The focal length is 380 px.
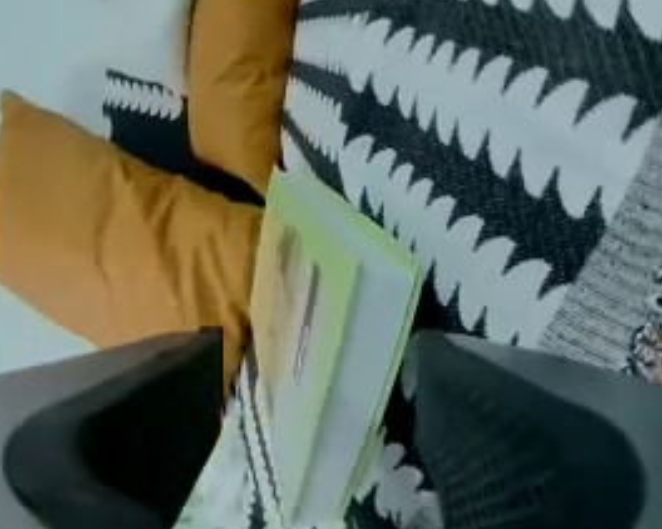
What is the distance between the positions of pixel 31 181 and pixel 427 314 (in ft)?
1.83

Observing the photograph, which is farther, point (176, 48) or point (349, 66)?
point (176, 48)

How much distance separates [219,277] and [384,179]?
0.30 metres

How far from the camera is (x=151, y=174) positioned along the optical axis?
47.5cm

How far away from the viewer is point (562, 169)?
4.18 inches

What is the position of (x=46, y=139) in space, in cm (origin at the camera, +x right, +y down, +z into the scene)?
(-41.4, -15.8, 44.2)

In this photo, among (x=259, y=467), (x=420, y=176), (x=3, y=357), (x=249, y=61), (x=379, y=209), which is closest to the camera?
(x=420, y=176)

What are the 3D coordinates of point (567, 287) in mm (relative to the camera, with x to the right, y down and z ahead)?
(73, 10, 110)

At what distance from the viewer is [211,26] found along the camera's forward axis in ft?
1.20

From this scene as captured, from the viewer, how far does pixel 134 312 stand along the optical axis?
464mm

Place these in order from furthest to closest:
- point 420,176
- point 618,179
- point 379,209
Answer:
point 379,209, point 420,176, point 618,179

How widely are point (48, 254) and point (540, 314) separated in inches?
22.86

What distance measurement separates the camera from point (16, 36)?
0.45 m

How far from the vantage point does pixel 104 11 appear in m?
0.38

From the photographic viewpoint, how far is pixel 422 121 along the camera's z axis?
0.16 metres

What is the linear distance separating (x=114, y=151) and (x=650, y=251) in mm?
565

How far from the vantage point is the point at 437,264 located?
0.16 meters

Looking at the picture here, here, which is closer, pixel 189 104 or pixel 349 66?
pixel 349 66

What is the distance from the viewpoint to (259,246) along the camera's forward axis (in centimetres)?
40.8

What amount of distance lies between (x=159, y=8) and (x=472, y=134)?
440 millimetres

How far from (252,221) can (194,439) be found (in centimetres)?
37.4

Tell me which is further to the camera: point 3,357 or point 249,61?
point 3,357

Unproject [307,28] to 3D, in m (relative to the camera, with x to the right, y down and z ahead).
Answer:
(-0.023, -0.231, 0.322)
